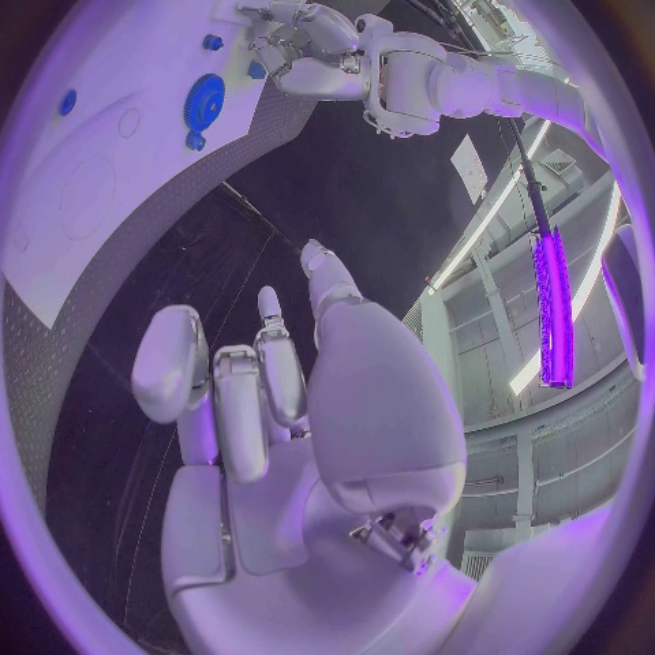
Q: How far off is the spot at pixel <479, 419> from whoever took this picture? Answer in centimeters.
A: 186.4
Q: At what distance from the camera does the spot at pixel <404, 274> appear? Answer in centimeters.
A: 107.9
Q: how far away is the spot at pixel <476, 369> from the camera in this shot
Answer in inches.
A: 84.4
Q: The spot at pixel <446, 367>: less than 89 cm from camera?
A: no
